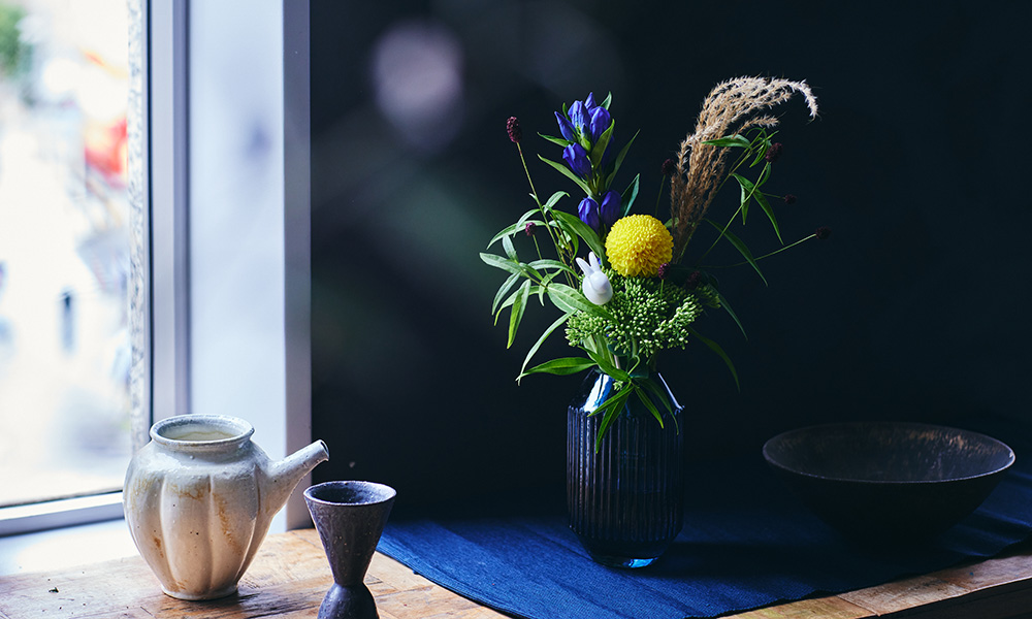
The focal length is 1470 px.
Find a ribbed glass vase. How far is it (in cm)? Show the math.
Pixel: (624, 476)
Opposite edges: (610, 377), (633, 566)
Size in pixels = √((633 − 610)² + (566 − 377)²) = 190 px
Actual size ≈ 19.7 cm
Distance = focal length × actual size / size in pixels = 1470 × 19.7 / 190 = 152.4 cm
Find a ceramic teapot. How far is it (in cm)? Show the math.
Pixel: (205, 501)
Opposite edges: (158, 580), (253, 429)
Size in pixels = √((253 − 158)² + (580 − 429)²) = 178 px
Actual size ≈ 17.1 cm
Distance = focal length × actual size / size in pixels = 1470 × 17.1 / 178 = 141.2 cm
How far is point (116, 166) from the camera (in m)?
1.735
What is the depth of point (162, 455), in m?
1.409
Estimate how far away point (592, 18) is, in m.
1.811
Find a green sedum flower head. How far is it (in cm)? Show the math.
Pixel: (642, 317)
Opposite edges: (567, 332), (715, 301)
Size in pixels = √((715 − 567)² + (332 − 301)²) = 151 px
Actual size ≈ 15.2 cm
Distance = focal length × actual size / size in pixels = 1470 × 15.2 / 151 = 148.0 cm
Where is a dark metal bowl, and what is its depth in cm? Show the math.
Pixel: (890, 476)
Opposite edges: (768, 461), (999, 480)
Size in pixels = √((999 − 768)² + (480 − 461)²) = 232 px
Actual size ≈ 26.9 cm
Distance = focal length × actual size / size in pixels = 1470 × 26.9 / 232 = 170.4 cm
